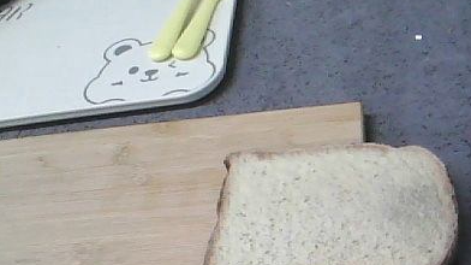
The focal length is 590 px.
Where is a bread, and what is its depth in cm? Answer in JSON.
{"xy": [329, 228], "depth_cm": 32.4}
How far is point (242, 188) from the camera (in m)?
0.355
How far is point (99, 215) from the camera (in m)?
0.386
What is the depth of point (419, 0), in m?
0.516
